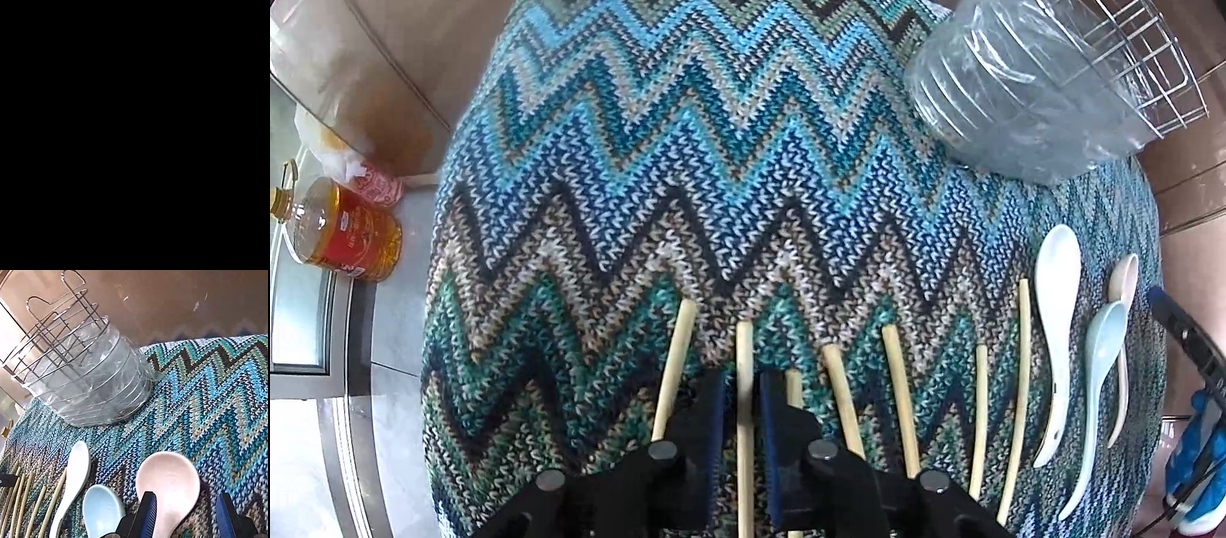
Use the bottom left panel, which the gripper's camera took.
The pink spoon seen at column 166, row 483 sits 15.4 centimetres from the camera.
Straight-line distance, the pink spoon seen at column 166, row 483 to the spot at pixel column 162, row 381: 13.4 centimetres.
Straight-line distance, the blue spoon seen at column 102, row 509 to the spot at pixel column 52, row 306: 34.6 centimetres.
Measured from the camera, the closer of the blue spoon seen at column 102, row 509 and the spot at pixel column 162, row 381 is the blue spoon seen at column 102, row 509.
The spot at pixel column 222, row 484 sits 13.9 centimetres from the camera.
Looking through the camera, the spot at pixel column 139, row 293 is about 26.6 centimetres away.
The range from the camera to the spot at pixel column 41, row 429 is 35.8 centimetres.
